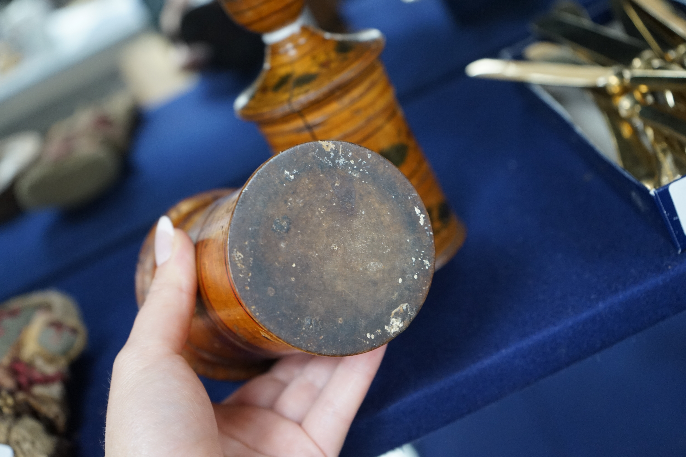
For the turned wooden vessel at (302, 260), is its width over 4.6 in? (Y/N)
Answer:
N
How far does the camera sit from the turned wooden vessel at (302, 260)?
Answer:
12.4 in
